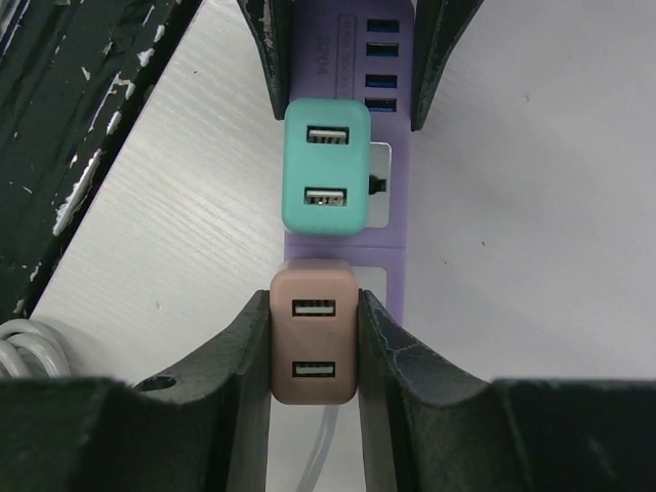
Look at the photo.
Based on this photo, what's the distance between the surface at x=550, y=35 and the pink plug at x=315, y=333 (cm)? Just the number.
18.0
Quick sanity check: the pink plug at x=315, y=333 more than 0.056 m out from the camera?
Yes
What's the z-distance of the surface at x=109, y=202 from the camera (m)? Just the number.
0.211
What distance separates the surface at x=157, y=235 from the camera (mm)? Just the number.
213
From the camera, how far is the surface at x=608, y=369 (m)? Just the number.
0.222
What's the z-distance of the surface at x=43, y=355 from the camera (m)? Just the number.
0.201
